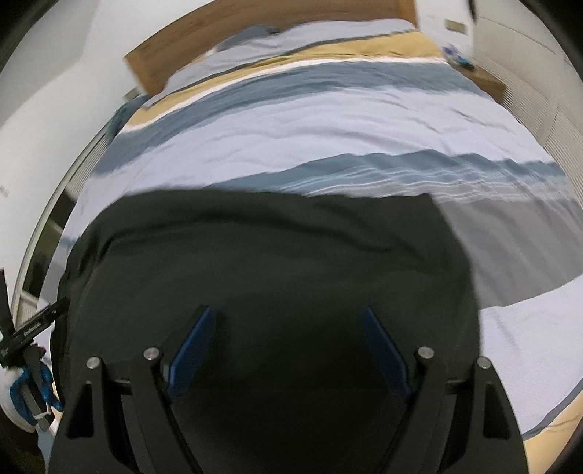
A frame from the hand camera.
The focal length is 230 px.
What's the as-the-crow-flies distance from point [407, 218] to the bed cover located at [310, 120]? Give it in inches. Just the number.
14.1
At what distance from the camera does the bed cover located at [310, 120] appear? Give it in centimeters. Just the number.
43.3
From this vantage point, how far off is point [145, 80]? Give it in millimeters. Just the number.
1063
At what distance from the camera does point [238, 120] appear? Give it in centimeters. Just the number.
52.6
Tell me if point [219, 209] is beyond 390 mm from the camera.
no
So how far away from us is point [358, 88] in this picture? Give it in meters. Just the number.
0.485
